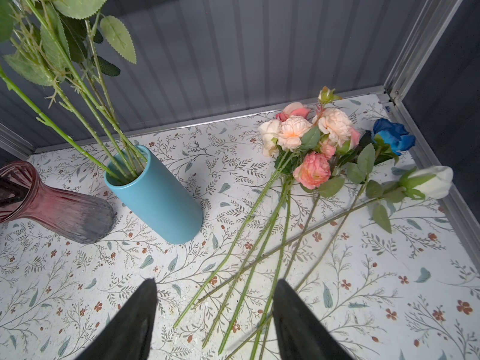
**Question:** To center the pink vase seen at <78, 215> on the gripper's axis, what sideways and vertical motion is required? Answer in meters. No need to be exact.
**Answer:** Shift 0.28 m left and 0.16 m down.

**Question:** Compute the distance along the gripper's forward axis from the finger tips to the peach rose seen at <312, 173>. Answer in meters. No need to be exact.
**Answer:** 0.28 m in the pointing direction.

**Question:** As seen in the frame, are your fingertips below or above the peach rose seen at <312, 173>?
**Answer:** The fingertips appear below the peach rose seen at <312, 173> in the frame.

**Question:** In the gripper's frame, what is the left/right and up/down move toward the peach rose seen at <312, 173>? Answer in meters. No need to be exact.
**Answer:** You'd move 0.18 m right and 0.08 m down.

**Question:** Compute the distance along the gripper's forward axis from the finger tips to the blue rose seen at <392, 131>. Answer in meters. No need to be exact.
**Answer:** 0.31 m in the pointing direction.

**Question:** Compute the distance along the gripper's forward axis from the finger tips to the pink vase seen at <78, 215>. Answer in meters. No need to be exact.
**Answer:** 0.27 m in the pointing direction.

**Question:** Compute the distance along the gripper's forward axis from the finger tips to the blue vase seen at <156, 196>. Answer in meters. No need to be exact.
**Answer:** 0.19 m in the pointing direction.

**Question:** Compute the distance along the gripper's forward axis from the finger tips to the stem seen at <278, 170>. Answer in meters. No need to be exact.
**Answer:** 0.32 m in the pointing direction.

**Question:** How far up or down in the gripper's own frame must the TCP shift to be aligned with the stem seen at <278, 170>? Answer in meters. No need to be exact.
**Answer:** Move the gripper 0.09 m down.

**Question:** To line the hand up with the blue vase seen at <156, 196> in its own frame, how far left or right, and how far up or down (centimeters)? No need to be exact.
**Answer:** Move 9 cm left and 7 cm down.

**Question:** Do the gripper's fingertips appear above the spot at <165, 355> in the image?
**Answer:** Yes.

